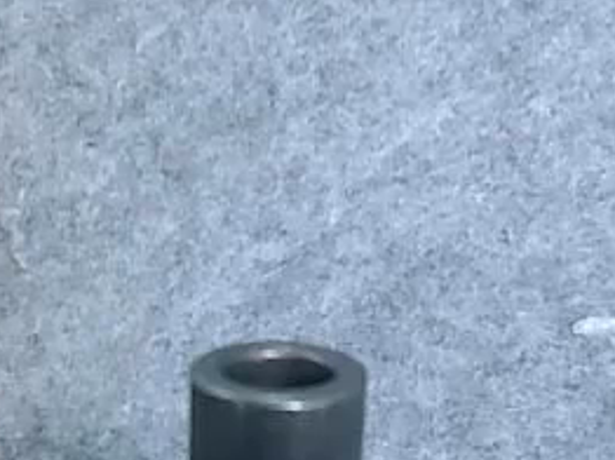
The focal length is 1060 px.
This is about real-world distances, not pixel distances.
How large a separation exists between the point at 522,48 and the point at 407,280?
58 millimetres

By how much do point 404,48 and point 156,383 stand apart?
0.306ft

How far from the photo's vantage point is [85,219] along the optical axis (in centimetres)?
24.7

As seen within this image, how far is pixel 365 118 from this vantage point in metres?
0.239

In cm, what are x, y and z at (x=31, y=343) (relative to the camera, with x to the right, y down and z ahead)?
(-6.2, 2.6, 23.9)

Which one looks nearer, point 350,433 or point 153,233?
point 350,433

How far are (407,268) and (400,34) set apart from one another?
0.185 feet

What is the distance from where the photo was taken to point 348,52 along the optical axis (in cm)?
24.6

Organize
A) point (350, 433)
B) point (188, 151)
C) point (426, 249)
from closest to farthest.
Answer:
point (350, 433) → point (426, 249) → point (188, 151)

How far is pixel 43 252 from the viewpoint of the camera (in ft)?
0.809

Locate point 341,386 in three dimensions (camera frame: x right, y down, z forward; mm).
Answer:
(4, 17, 116)

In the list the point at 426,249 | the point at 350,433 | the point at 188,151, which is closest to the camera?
the point at 350,433

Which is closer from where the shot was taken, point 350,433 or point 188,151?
point 350,433

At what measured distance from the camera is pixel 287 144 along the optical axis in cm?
24.1

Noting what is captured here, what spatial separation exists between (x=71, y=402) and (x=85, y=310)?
0.82 inches

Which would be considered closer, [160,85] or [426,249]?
[426,249]

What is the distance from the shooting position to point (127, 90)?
0.257m

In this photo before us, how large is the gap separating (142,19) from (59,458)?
0.351 feet

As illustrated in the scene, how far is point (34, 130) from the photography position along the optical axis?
259 mm

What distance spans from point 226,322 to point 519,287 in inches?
2.49

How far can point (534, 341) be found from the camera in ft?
0.694

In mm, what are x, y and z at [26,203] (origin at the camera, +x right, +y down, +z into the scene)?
(-66, -6, 252)

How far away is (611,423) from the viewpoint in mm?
202
